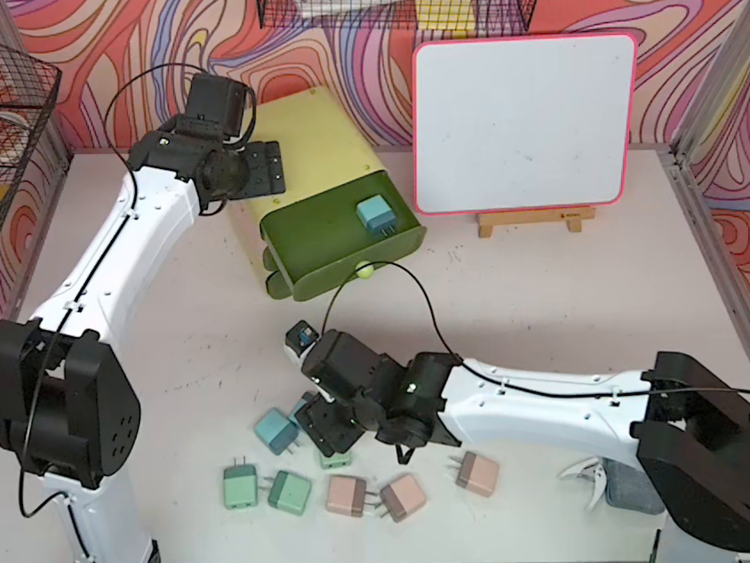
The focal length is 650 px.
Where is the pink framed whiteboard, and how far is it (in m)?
(502, 123), 1.023 m
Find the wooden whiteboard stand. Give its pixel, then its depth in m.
(575, 214), 1.062 m
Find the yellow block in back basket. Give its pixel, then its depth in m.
(460, 20), 0.844 m
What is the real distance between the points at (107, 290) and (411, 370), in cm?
29.7
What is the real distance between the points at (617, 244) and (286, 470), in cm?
65.4
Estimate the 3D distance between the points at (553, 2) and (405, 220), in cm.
43.6
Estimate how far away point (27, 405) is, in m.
0.503
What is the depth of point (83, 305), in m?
0.497
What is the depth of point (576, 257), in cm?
107.6
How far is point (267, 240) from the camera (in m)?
0.870
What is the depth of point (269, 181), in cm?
79.0
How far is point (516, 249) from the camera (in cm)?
109.6
